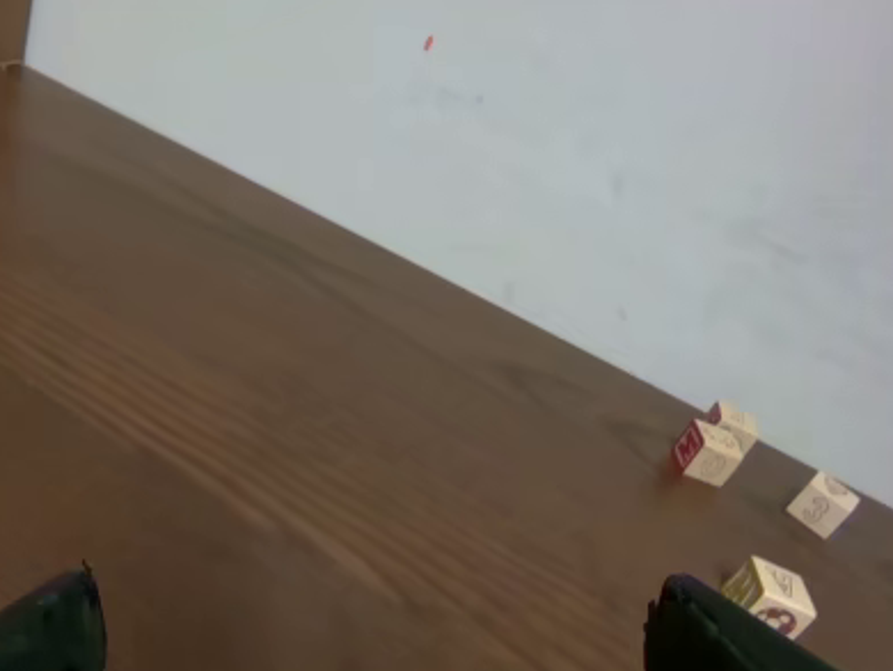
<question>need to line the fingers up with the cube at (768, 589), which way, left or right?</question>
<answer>right</answer>
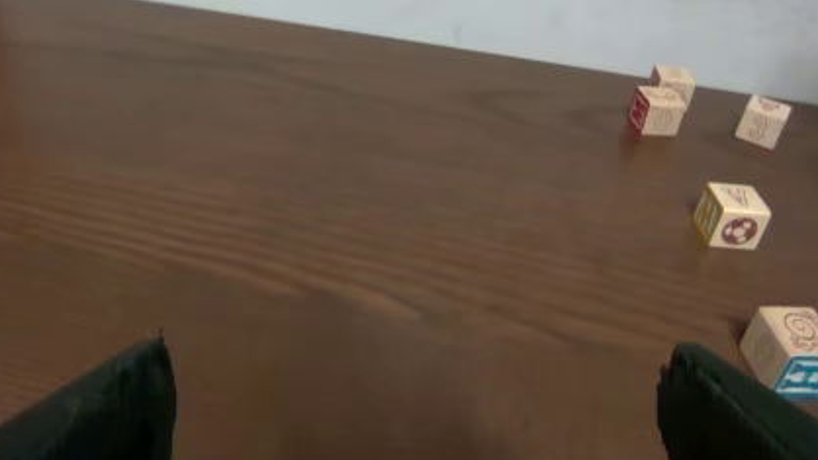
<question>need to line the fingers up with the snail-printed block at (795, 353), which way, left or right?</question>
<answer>right</answer>
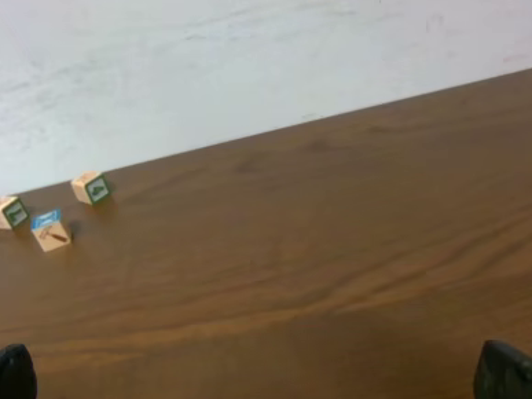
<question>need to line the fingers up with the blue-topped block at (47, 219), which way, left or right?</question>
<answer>left</answer>
